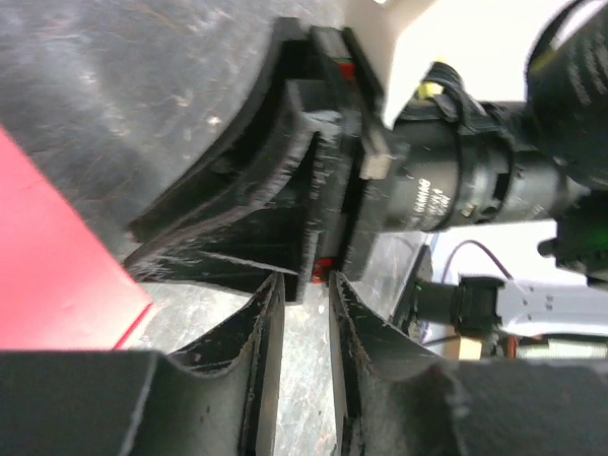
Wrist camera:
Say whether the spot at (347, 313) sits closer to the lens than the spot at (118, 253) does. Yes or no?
Yes.

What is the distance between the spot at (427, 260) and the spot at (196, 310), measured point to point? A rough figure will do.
51 centimetres.

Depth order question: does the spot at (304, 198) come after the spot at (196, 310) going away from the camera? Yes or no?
No.

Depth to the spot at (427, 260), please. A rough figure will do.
67 centimetres.

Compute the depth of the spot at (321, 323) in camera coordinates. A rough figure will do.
37 centimetres.

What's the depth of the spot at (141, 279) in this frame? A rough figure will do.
18 centimetres.

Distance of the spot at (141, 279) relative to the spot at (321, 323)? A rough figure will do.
22 centimetres.

